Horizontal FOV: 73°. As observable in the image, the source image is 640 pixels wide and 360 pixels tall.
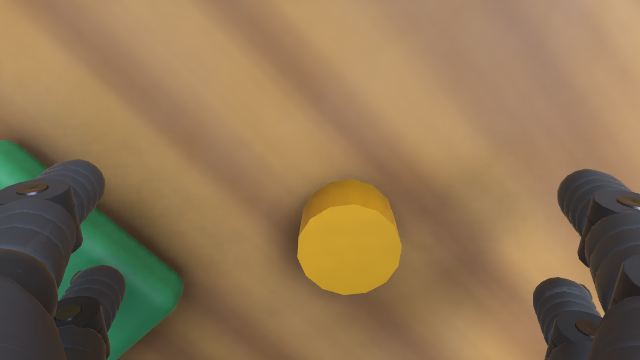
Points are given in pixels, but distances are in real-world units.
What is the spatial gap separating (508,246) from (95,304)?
5.74 inches

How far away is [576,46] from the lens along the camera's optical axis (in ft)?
0.467

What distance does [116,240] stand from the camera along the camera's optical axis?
0.162 meters

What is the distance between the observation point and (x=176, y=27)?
0.145 meters

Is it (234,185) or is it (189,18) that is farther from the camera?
(234,185)

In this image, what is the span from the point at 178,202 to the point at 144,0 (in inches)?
2.86

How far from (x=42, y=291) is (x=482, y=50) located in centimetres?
13.8

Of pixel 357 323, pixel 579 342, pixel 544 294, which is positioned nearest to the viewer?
pixel 579 342

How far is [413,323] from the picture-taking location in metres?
0.187

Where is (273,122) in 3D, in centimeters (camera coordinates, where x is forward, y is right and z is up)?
(15.6, -1.7, 2.1)

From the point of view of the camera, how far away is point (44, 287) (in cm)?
7.7

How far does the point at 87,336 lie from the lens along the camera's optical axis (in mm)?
112

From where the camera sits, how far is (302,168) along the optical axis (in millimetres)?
162

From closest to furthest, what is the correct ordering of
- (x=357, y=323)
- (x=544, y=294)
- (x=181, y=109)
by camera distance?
(x=544, y=294), (x=181, y=109), (x=357, y=323)

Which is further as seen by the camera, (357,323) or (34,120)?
(357,323)

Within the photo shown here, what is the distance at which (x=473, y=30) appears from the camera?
0.142 m

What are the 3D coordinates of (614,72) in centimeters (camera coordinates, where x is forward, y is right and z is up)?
(14.5, 9.8, 3.6)

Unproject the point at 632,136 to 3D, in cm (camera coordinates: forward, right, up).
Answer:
(15.3, 11.0, 1.5)

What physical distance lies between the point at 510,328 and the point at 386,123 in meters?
0.106

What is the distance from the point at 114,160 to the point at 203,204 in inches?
1.44

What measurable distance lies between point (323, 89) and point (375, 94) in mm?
18

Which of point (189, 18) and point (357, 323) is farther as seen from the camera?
point (357, 323)

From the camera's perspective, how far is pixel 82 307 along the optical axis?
121 millimetres
